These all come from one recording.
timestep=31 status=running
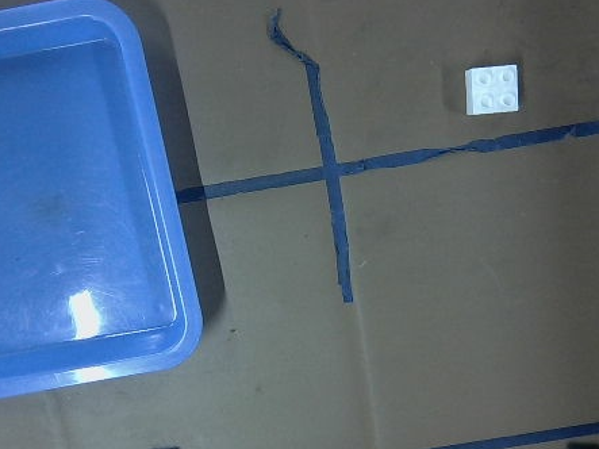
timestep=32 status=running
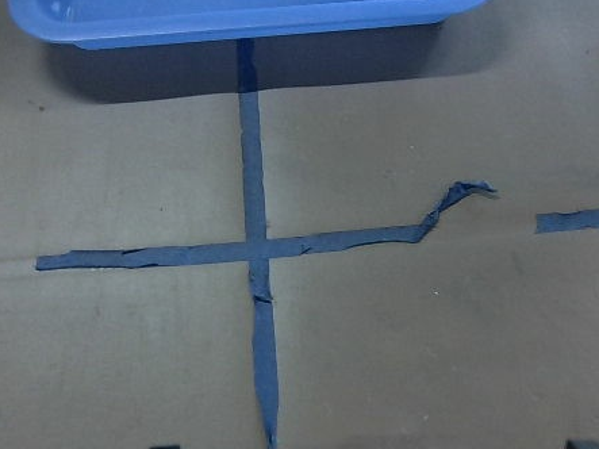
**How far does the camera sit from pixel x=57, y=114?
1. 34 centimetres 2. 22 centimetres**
1. 34 centimetres

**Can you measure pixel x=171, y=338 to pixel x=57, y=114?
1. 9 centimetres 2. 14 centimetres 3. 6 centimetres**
2. 14 centimetres

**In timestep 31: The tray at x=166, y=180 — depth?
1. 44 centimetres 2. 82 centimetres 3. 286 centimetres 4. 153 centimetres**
1. 44 centimetres

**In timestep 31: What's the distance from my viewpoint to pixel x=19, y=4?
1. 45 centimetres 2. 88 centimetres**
1. 45 centimetres

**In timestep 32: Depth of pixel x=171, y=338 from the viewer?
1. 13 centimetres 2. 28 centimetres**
2. 28 centimetres

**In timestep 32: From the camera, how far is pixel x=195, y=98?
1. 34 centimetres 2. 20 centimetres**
1. 34 centimetres

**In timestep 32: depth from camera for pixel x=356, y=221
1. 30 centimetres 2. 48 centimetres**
1. 30 centimetres

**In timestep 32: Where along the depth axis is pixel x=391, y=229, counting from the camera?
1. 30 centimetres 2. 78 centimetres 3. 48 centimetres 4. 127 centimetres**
1. 30 centimetres

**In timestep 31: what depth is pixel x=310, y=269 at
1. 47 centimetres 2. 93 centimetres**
1. 47 centimetres

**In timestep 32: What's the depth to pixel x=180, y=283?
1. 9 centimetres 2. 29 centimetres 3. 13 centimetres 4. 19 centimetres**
2. 29 centimetres

